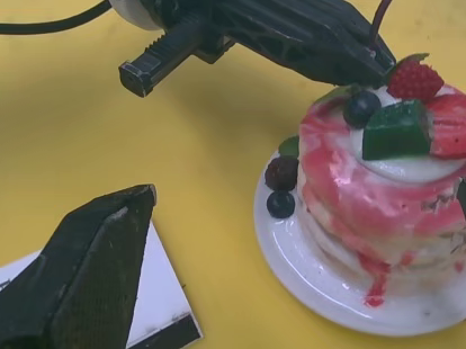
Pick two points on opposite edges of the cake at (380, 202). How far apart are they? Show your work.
True span ~ 8.8 cm
Endpoints: (339, 273), (448, 87)
Span in pixels = sqrt((448 - 339)**2 + (273 - 87)**2) = 216 px
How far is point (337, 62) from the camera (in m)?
0.172
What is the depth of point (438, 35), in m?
0.324
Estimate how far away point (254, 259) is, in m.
0.215
